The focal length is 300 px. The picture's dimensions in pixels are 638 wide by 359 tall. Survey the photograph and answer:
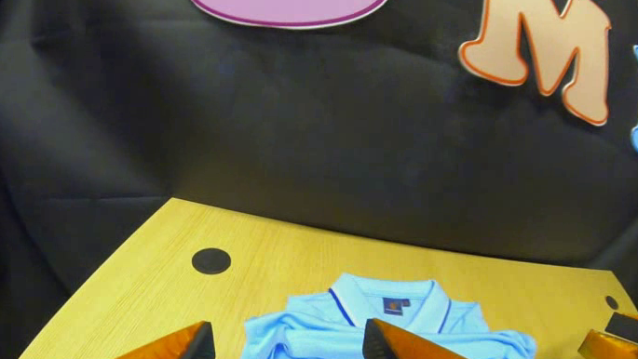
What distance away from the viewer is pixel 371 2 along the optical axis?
12.11 inches

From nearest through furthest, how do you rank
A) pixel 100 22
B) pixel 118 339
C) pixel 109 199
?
pixel 118 339 → pixel 100 22 → pixel 109 199

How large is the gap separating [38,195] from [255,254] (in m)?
0.478

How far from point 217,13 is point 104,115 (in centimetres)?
26.5

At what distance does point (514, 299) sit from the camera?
353 millimetres

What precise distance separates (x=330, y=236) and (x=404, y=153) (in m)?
0.185

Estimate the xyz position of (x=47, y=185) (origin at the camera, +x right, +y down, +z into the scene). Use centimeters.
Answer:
(-52.1, -0.5, 39.7)

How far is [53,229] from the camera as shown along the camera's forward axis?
426mm

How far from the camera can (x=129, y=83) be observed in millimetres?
377

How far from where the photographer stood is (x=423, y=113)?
37.4 cm

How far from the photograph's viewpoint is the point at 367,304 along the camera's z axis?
318 millimetres

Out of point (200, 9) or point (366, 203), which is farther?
point (366, 203)

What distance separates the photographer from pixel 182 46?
13.85 inches

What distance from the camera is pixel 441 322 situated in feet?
0.990

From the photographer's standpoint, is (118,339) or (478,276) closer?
(118,339)

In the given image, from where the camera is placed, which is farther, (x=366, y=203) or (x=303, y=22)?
(x=366, y=203)

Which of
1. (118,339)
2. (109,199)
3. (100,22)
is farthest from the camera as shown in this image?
(109,199)

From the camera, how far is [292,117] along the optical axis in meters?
0.396

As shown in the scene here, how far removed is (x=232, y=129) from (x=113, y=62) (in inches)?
9.65

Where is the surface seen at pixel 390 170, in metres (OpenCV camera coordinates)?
(0.102, -0.016, 0.417)

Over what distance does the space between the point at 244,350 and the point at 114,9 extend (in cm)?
56.8

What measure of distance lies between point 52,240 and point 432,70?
0.775 metres

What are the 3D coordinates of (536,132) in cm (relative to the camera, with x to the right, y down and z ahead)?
(32.7, -8.9, 35.7)
